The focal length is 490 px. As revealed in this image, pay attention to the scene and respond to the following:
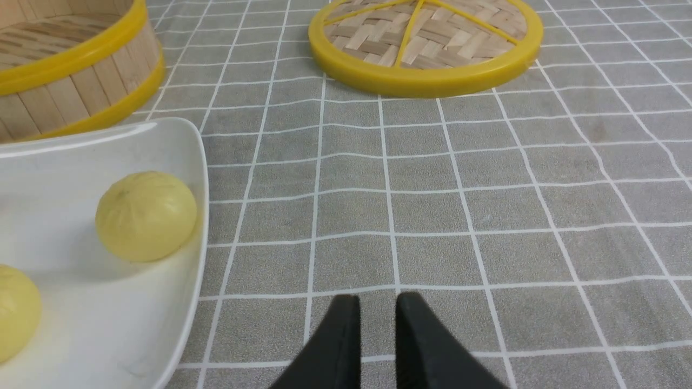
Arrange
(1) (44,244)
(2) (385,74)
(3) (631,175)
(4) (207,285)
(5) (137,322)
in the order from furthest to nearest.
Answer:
(2) (385,74) → (3) (631,175) → (1) (44,244) → (4) (207,285) → (5) (137,322)

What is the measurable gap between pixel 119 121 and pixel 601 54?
0.434 m

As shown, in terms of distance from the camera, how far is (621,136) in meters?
0.359

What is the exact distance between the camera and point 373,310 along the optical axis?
10.21 inches

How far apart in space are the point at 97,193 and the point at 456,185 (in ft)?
0.802

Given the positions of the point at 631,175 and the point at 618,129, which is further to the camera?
the point at 618,129

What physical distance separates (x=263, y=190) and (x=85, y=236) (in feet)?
0.371

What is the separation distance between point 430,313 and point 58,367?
0.220m

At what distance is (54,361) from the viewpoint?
0.796ft

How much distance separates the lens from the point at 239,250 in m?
0.299

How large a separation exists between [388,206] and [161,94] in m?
0.257

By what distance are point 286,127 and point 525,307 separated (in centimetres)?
23.3

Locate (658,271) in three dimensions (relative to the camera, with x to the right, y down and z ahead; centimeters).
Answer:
(16.3, 3.7, 26.6)

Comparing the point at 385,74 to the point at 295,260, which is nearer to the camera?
the point at 295,260

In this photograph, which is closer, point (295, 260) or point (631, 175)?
point (295, 260)

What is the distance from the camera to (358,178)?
13.43 inches

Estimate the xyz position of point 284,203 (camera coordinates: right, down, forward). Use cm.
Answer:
(-4.8, 0.0, 32.8)

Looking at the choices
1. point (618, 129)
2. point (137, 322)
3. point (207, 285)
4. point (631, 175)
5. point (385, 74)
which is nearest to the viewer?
point (137, 322)

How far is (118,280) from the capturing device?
278 mm

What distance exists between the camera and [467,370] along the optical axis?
81 mm

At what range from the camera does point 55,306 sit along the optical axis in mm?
268

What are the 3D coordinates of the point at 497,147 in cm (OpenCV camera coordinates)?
(10.3, -4.1, 36.0)

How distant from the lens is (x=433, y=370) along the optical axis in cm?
8.1
